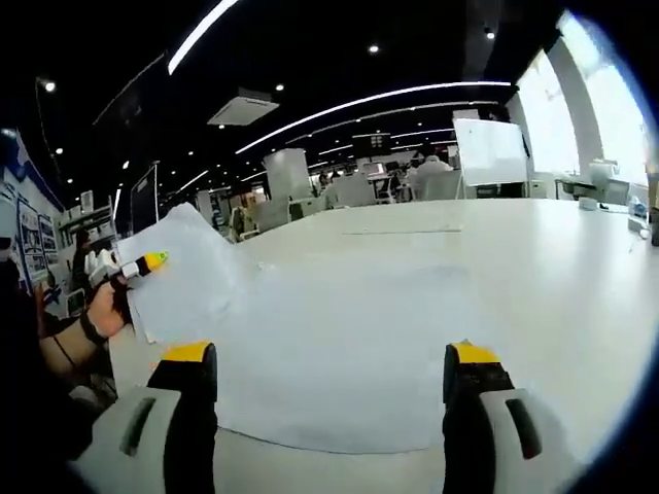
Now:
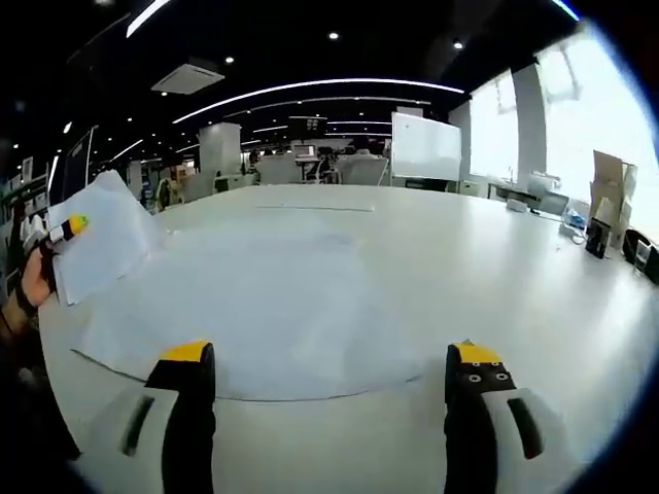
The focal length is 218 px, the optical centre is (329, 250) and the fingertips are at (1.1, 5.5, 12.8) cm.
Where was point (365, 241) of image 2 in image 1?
[452, 262]
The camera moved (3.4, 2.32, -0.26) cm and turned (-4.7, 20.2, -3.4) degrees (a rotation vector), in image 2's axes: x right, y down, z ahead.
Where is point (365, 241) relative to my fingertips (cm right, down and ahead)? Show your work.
Match in image 1: (452, 262)
Lens distortion: too large to triangulate
Depth ≈ 30.7 cm
Right of the camera = (x - centre x) · depth / focal length = (365 - 329) · 30.7 / 218 = 5.1 cm
Down from the camera = (y - centre y) · depth / focal length = (241 - 250) · 30.7 / 218 = -1.3 cm
Offset = (right, down, depth) - fingertips = (5.1, -1.3, 30.7) - (1.1, 5.5, 12.8) = (4.0, -6.8, 17.9) cm
Is that point where the fingertips would close? no
